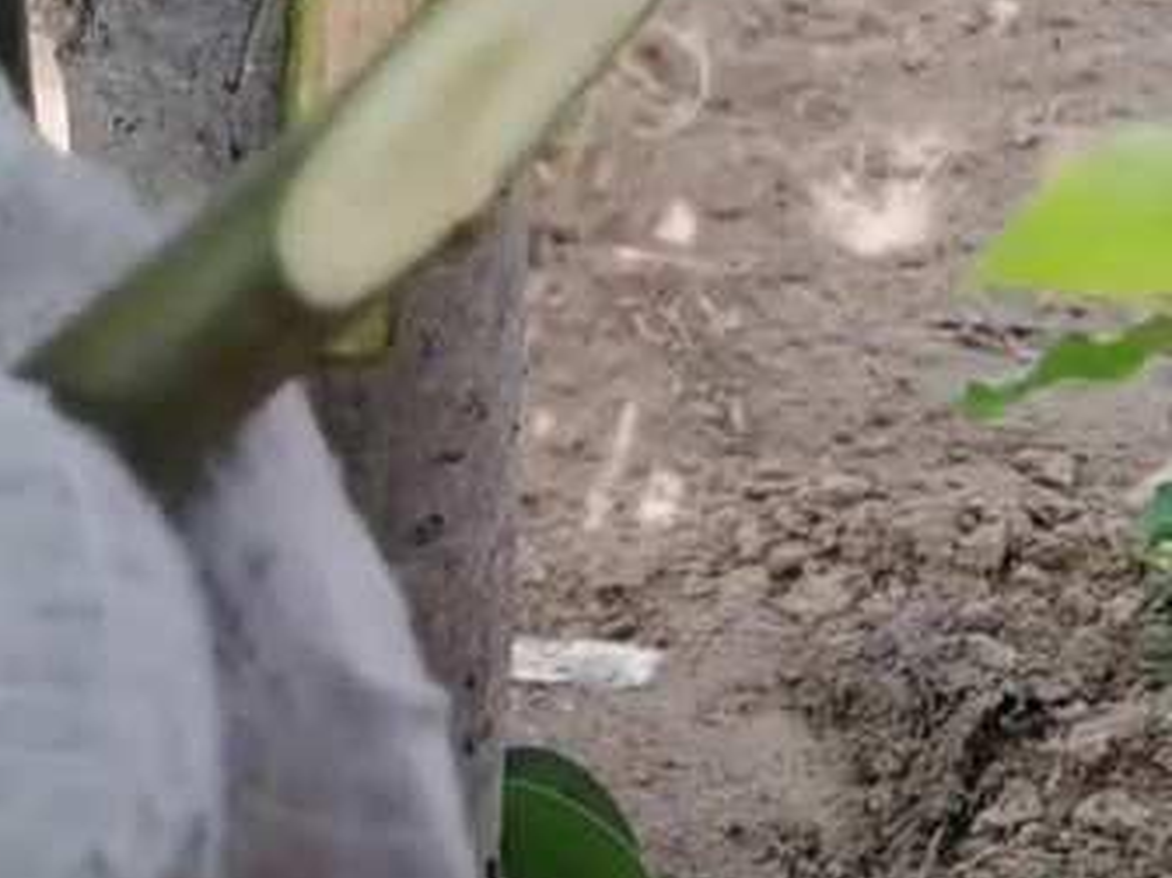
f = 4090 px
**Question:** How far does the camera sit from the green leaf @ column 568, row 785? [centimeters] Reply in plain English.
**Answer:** The estimated depth of the green leaf @ column 568, row 785 from the camera is 61.6 centimeters.

